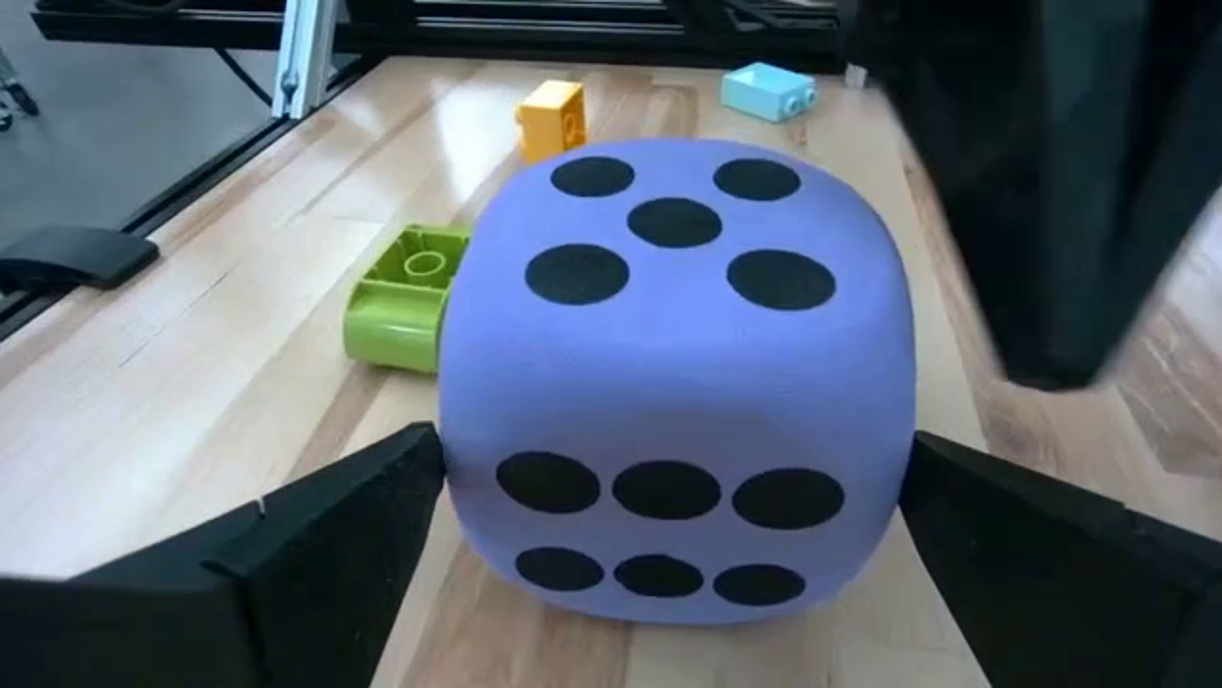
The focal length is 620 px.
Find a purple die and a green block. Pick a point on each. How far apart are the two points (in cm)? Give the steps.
Purple die: at (673, 373), depth ≈ 8.8 cm
Green block: at (407, 297), depth ≈ 19.2 cm
Difference across the image ≈ 7.4 cm
Depth difference = 19.2 − 8.8 = 10.4 cm
Straight-line distance = √(difference across the image² + depth difference²) = √(7.4² + 10.4²) = 12.8 cm
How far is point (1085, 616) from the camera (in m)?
0.069
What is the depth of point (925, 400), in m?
0.185
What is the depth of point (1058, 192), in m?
0.088
